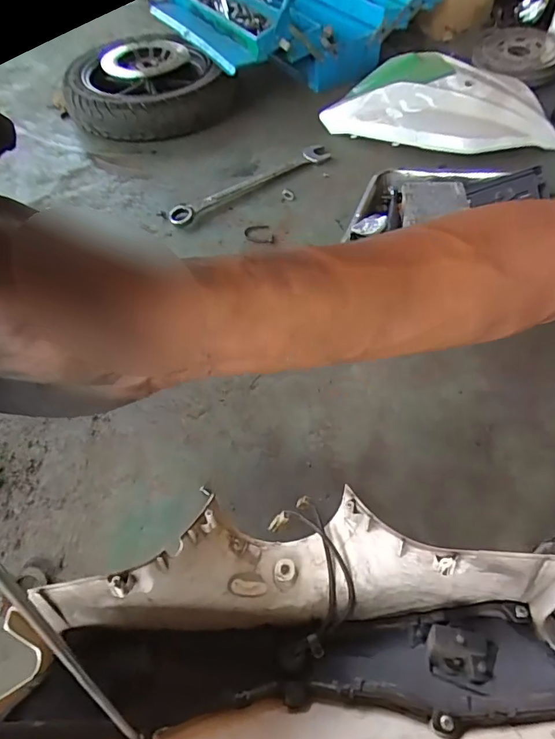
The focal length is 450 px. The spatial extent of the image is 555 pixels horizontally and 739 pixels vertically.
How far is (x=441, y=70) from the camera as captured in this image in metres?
1.043

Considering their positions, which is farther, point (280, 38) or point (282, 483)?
point (280, 38)

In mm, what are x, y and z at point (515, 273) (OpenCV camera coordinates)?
(125, -50, 235)

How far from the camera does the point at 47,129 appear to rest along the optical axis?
1.212 m

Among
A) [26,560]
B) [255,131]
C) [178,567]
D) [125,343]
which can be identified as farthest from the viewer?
[255,131]

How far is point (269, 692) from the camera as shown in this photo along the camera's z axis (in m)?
0.411

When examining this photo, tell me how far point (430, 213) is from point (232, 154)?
54.7 centimetres

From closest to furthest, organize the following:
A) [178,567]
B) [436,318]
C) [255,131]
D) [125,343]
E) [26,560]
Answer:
[125,343] < [436,318] < [178,567] < [26,560] < [255,131]

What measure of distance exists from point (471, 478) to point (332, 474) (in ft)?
0.586

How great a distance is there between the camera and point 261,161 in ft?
3.475

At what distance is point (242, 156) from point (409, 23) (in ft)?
2.601

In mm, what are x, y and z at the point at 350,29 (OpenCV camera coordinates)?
(213, -991, 1304)

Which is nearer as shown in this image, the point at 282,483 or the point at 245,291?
the point at 245,291

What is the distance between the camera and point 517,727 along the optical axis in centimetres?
30.2

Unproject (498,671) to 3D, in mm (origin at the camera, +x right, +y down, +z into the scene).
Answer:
(161, 221, 328)

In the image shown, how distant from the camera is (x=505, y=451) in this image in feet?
1.943

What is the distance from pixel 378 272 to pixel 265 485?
43.1 cm

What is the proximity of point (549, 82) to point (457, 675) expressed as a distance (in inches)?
54.46

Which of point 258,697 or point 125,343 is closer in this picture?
point 125,343

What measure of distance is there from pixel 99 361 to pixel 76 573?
1.572 ft

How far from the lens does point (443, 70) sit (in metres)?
1.046

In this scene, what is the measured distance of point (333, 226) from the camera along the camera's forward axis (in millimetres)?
895

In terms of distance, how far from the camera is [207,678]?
0.397 meters
